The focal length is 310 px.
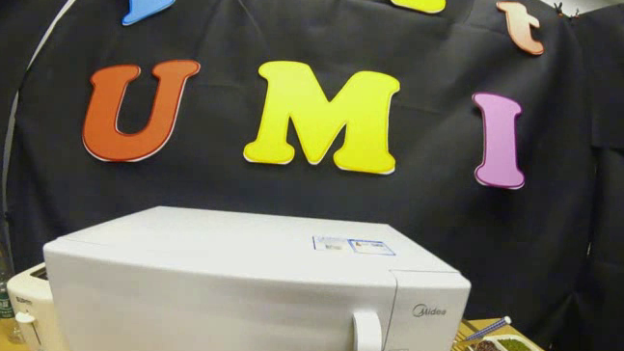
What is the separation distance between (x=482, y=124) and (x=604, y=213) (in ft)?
1.680

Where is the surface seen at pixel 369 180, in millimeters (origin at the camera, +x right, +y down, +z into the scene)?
(130, 12, 687)

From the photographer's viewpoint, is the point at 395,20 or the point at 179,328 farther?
the point at 395,20

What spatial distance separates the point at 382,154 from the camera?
2.258 ft

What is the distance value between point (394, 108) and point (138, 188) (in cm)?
62.1

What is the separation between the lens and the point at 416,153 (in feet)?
2.253

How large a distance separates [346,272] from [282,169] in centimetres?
46.9

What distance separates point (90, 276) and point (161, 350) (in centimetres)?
9.3

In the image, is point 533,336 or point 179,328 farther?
point 533,336

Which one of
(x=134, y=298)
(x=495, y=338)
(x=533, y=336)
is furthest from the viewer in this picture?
(x=533, y=336)

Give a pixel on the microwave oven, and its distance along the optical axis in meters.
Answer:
(251, 321), 0.201 meters

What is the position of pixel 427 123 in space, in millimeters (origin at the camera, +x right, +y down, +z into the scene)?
(270, -150, 697)

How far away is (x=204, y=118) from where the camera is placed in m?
0.660

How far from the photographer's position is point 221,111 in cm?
66.6

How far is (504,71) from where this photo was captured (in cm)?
70.8

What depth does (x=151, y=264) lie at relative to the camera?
0.200 m

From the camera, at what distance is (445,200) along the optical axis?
26.24 inches

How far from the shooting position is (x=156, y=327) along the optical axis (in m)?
0.196
